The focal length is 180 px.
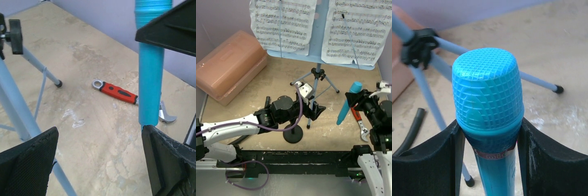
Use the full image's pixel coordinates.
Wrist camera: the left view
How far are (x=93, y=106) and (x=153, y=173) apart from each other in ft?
1.192

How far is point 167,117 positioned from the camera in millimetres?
466

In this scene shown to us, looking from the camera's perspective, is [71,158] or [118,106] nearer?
[71,158]

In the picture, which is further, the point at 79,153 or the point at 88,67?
the point at 88,67

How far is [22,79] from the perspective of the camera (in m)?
0.491

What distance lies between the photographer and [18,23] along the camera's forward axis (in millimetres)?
182

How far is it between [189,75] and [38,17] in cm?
58.8

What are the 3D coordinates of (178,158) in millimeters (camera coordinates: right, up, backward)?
(36, -27, -76)

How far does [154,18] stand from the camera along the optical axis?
0.190 m

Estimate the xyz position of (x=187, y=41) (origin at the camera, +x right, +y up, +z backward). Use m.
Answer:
(0.094, 0.060, -0.177)

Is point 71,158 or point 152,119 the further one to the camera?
point 71,158

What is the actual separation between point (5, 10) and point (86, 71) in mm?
387

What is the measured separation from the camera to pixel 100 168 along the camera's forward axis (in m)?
0.381

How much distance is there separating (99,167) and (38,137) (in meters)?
0.298

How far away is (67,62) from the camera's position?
551 mm

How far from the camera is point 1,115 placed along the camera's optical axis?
423mm

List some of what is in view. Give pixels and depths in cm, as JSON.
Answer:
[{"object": "red-handled wrench", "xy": [118, 92], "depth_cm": 49.2}]

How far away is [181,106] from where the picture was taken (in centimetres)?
51.4
